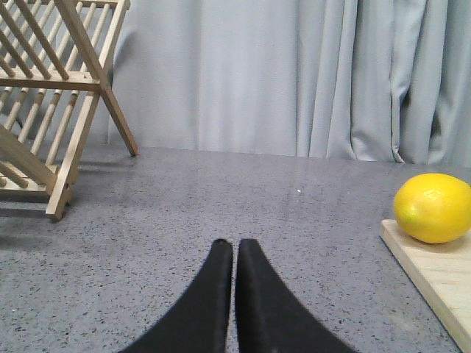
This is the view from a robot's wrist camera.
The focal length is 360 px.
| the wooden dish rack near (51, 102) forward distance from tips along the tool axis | 15.0 inches |
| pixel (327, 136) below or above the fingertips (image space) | Above |
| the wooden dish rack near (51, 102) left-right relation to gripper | Left |
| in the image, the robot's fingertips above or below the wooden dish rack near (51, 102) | Below |
